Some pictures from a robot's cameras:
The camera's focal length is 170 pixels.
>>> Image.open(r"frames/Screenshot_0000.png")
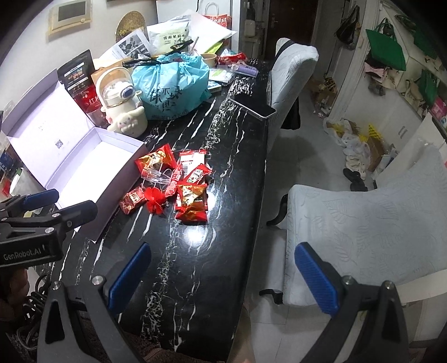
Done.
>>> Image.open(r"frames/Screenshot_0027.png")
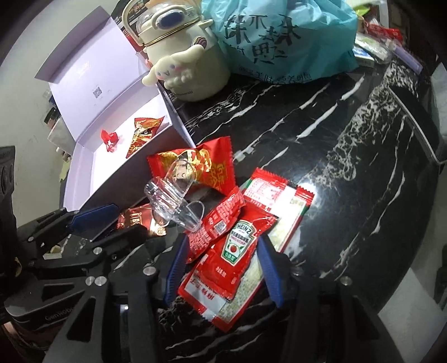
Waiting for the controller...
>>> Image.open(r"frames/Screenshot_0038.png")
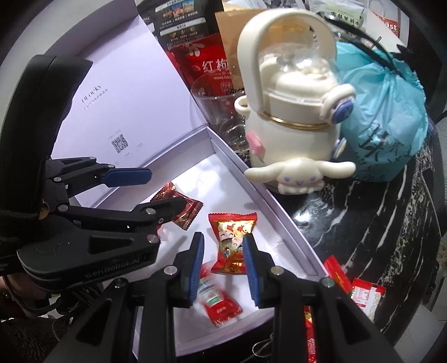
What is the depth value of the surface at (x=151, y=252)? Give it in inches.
3.4 inches
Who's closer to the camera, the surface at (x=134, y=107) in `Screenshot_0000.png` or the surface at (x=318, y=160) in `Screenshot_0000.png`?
the surface at (x=134, y=107) in `Screenshot_0000.png`
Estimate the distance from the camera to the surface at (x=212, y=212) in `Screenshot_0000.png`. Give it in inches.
12.0 inches
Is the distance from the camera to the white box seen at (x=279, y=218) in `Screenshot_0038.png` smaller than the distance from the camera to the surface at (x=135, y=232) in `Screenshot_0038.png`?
no
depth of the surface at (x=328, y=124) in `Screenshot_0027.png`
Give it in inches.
6.0 inches
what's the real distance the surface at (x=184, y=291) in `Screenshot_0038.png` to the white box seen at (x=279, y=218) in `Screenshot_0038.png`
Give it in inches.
4.9 inches
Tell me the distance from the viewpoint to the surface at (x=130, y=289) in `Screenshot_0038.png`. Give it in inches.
2.5 inches
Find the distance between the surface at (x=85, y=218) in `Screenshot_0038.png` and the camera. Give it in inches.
3.0 inches
